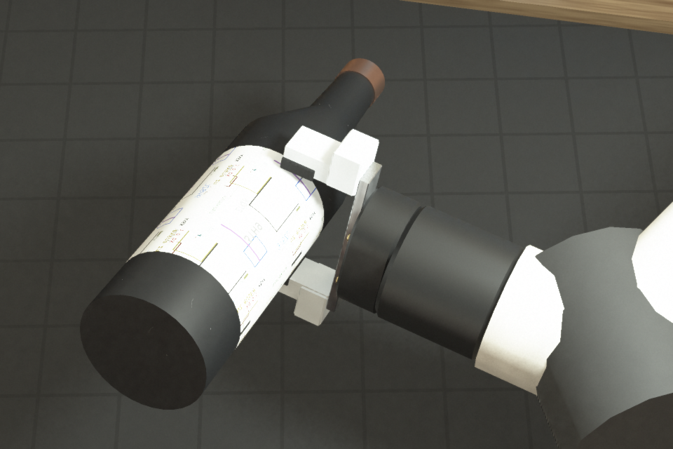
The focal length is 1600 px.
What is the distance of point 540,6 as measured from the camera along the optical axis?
4.057 ft

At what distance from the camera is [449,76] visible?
1212 millimetres

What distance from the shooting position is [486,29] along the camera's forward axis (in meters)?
1.239

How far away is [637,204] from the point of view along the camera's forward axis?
3.751 ft

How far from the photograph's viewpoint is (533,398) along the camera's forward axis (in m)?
1.052

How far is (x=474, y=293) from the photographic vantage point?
2.937 feet

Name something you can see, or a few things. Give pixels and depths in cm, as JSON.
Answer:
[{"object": "bottle", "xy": [220, 255], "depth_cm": 86.1}]

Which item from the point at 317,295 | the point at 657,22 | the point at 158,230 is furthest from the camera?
the point at 657,22

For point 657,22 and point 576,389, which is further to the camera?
point 657,22

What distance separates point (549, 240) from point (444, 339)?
23.4cm

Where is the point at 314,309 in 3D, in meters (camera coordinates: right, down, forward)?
(-0.013, 0.052, 0.973)

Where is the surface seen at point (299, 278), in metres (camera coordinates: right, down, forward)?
(-0.022, 0.033, 0.971)

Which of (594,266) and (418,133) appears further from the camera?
(418,133)

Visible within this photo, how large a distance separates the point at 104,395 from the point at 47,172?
0.191 metres

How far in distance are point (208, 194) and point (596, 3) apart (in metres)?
0.461

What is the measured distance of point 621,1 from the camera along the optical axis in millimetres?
1238

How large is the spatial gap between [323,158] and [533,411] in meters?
0.250

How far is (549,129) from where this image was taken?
1183 mm
